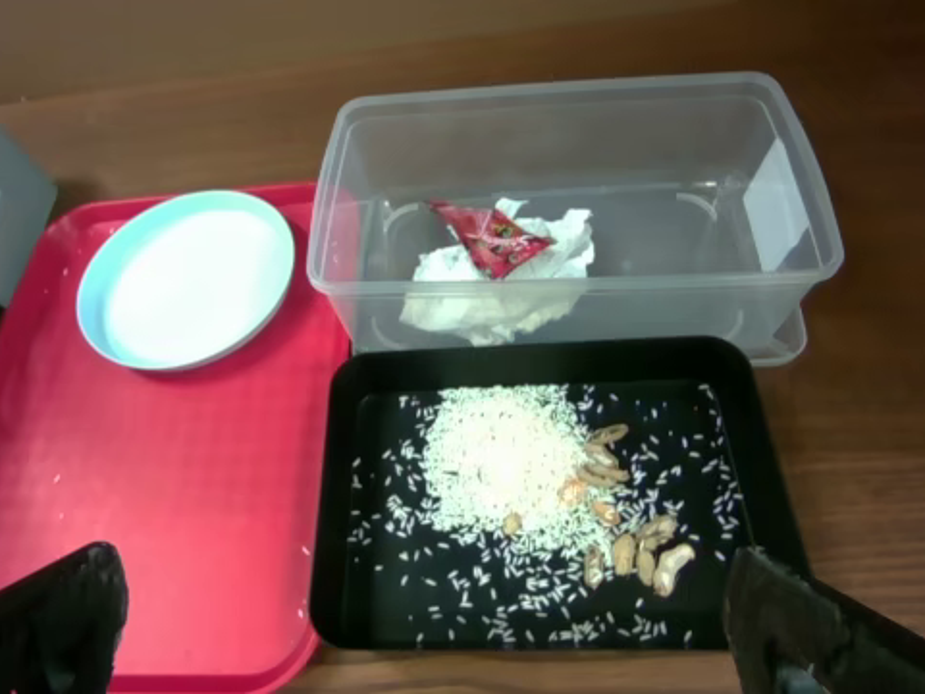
The lateral move that lines the hand up with the red wrapper at (500,243) is 0.052 m right.
In the pointing direction, the distance still to close between the jaws and the red wrapper at (500,243) is 0.367 m.
